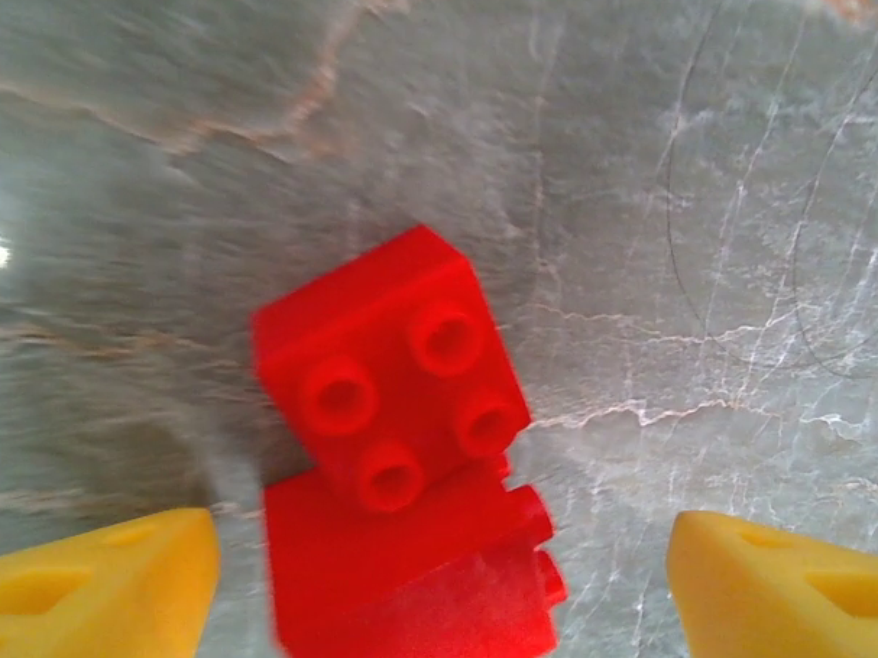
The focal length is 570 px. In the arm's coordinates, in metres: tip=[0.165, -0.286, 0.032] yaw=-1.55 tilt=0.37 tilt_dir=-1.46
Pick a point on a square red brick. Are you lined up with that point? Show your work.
Square red brick: pixel (391, 376)
Spot straight below the gripper: (441, 537)
Offset right in the picture ≈ -0.006 m
Offset up in the picture ≈ 0.031 m
Picture right, in the arm's axes = (cos(yaw), sin(yaw)) = (cos(-1.55), sin(-1.55)) = (0.021, -1.000)
Picture up, in the arm's axes = (-sin(yaw), cos(yaw)) = (1.000, 0.021)
Move = offset right * picture right + offset up * picture up = -0.006 * (0.021, -1.000) + 0.031 * (1.000, 0.021) = (0.031, 0.007) m
Goal = tip + move = (0.165, -0.286) + (0.031, 0.007) = (0.196, -0.279) m
Distance to move = sqrt(0.031^2 + 0.007^2) = 0.032 m
Lined up (within 0.02 m)? 0.032 >= 0.02, so no
